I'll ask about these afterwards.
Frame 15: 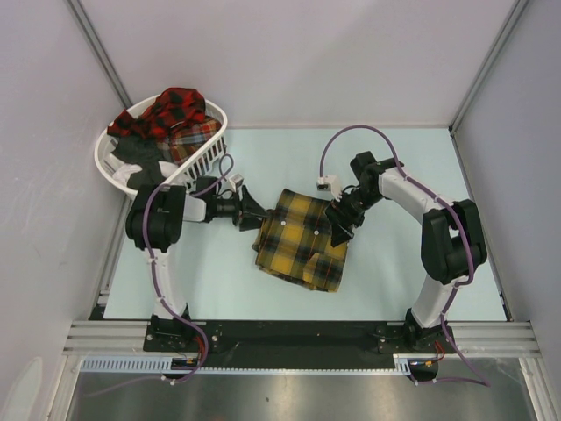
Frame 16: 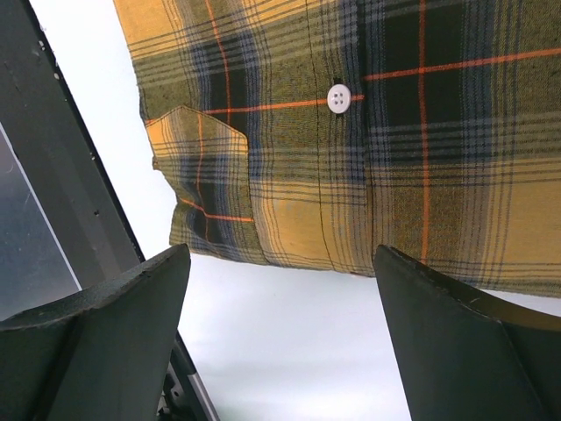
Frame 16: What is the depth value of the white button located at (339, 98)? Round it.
16 cm
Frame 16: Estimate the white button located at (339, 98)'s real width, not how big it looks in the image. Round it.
1 cm
